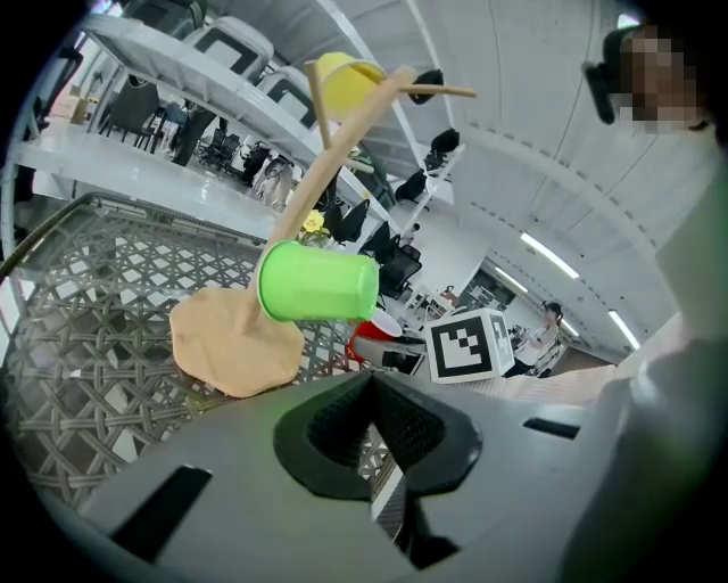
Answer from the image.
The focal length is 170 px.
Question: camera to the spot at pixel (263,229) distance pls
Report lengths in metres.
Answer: 0.606 m

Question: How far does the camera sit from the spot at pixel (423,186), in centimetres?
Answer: 94.6 cm

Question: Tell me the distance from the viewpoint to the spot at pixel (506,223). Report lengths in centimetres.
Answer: 286.7 cm

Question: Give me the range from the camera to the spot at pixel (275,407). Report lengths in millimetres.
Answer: 61 mm

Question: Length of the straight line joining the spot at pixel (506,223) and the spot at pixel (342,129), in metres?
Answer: 4.173 m

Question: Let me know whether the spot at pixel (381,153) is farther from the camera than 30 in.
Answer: yes

